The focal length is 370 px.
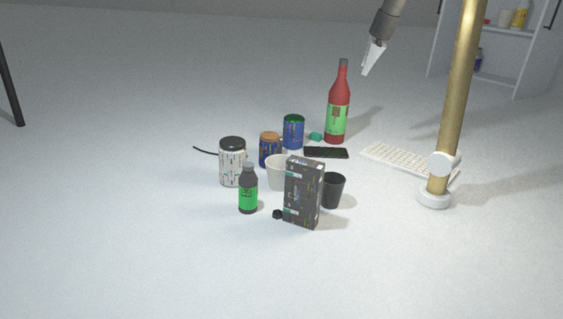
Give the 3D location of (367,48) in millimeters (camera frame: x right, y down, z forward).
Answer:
(245, -317, 1061)

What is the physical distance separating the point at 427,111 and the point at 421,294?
114.5 centimetres

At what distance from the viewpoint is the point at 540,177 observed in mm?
1218

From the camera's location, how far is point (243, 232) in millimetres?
901

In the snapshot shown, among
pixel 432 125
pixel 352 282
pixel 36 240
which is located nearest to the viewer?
pixel 352 282

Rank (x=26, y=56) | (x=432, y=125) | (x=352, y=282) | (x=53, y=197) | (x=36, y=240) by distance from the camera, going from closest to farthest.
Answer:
1. (x=352, y=282)
2. (x=36, y=240)
3. (x=53, y=197)
4. (x=432, y=125)
5. (x=26, y=56)

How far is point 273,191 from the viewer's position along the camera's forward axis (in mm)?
1068

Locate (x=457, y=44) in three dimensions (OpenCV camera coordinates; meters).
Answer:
(0.410, -0.267, 0.866)

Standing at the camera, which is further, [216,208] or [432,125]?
[432,125]

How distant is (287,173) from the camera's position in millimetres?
879

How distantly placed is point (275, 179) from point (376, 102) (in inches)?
36.99

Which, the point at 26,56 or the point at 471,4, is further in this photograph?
the point at 26,56

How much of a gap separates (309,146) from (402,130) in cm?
43.6

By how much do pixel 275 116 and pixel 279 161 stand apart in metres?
0.502

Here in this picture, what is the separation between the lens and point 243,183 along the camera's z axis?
92.1 centimetres

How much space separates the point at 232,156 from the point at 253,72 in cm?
121.7

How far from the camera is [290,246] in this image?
86.7 centimetres

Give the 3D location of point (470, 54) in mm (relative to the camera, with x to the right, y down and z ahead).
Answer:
(436, -241, 857)

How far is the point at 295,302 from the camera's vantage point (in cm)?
72.6

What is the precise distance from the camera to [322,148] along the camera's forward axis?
1.305 m

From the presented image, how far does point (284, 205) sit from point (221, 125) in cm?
63.7

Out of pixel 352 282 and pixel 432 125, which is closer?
pixel 352 282

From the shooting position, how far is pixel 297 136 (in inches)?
50.12
